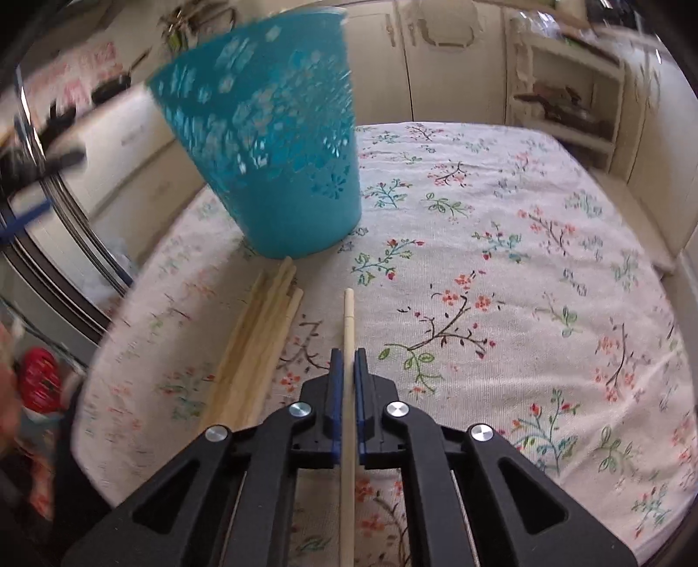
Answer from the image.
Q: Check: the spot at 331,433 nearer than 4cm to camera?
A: no
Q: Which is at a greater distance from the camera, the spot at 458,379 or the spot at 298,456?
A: the spot at 458,379
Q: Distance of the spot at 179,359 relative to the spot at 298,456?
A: approximately 13.6cm
